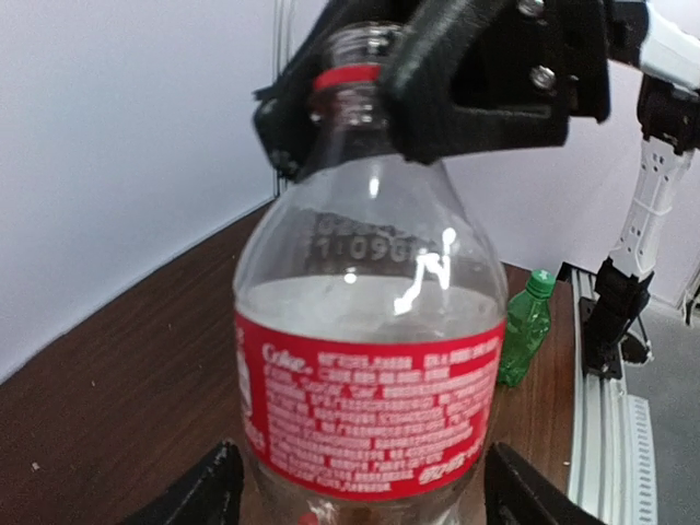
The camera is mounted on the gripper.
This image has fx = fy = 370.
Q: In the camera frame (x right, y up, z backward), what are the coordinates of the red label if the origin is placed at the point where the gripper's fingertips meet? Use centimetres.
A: (-0.2, 2.9, 3.7)
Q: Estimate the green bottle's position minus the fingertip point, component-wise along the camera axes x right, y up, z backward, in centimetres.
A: (18.6, 1.4, -28.4)
